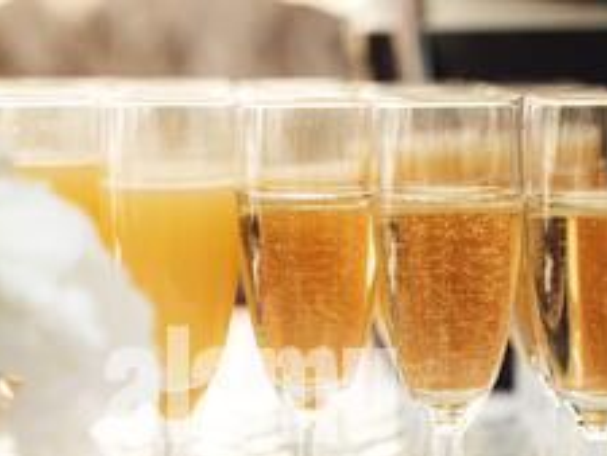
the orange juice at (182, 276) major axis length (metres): 0.09
